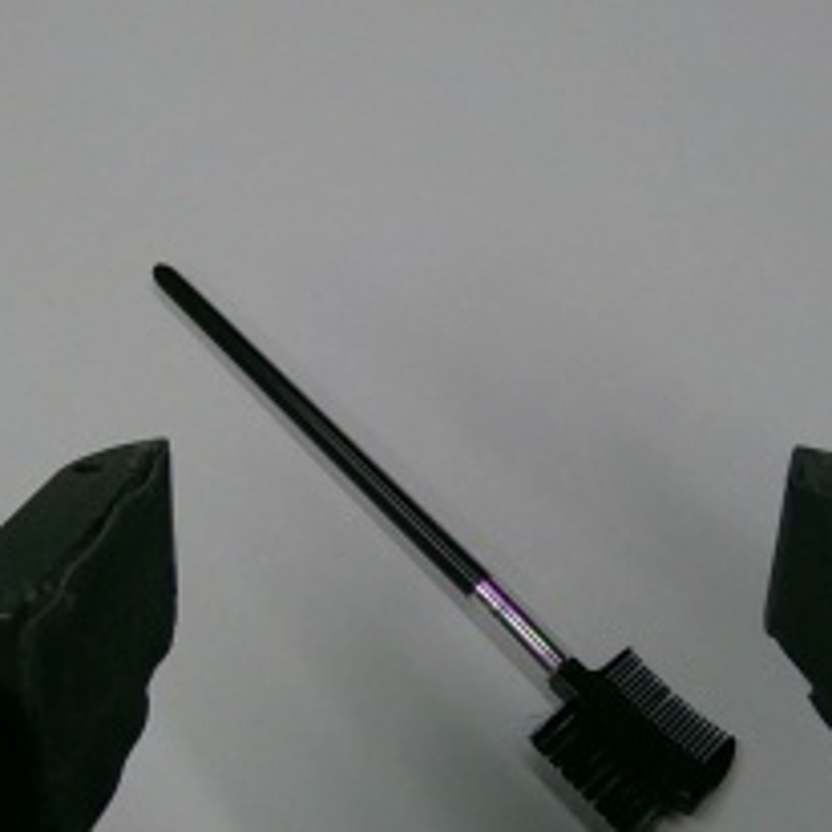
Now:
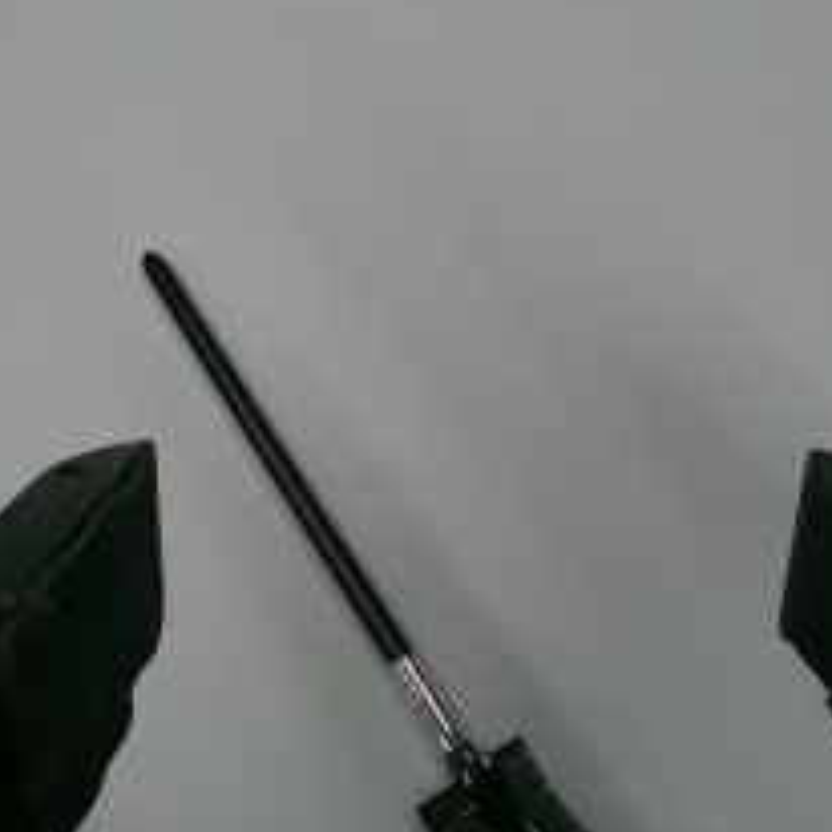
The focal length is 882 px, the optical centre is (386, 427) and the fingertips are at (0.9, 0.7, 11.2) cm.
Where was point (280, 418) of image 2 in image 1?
[313, 391]
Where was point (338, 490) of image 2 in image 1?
[383, 446]
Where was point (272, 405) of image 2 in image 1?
[304, 382]
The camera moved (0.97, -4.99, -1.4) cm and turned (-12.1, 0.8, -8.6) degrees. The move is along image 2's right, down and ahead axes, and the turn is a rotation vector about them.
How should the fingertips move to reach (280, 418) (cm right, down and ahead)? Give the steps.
Same point in image 1: (313, 391)
Lens distortion: small
Without the rotation = (313, 391) rotated by (12.1, -0.8, 8.6) degrees = (319, 188)
Shift in y = 188 - 418 = -230 px
Pixels from centre = 188 - 427 = -239 px
Depth = (focal length · move down - pixels from centre · move ahead) / shift = (882 · (-4.99) - (-239) · (-1.4)) / (-230) = (-4401.18 - 334.6) / (-230) = -4735.78 / (-230) = 20.6 cm
Right of the camera = (x - centre x) · depth / focal length = (280 - 386) · 20.6 / 882 = -2.5 cm
Down from the camera = (y - centre y) · depth / focal length = (418 - 427) · 20.6 / 882 = -0.2 cm
From the fingertips = (right, down, depth) - fingertips = (-2.5, -0.2, 20.6) - (0.9, 0.7, 11.2) = (-3.4, -0.9, 9.4) cm
Between the fingers? no
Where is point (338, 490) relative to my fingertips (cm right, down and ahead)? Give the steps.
Same point in image 1: (383, 446)
Lens distortion: small
Without the rotation = (383, 446) rotated by (12.1, -0.8, 8.6) degrees = (382, 257)
Shift in y = 257 - 490 = -233 px
Pixels from centre = 257 - 427 = -170 px
Depth = (focal length · move down - pixels from centre · move ahead) / shift = (882 · (-4.99) - (-170) · (-1.4)) / (-233) = (-4401.18 - 238) / (-233) = -4639.18 / (-233) = 19.9 cm
Right of the camera = (x - centre x) · depth / focal length = (338 - 386) · 19.9 / 882 = -1.1 cm
Down from the camera = (y - centre y) · depth / focal length = (490 - 427) · 19.9 / 882 = 1.4 cm
From the fingertips = (right, down, depth) - fingertips = (-1.1, 1.4, 19.9) - (0.9, 0.7, 11.2) = (-2.0, 0.7, 8.7) cm
Between the fingers? no
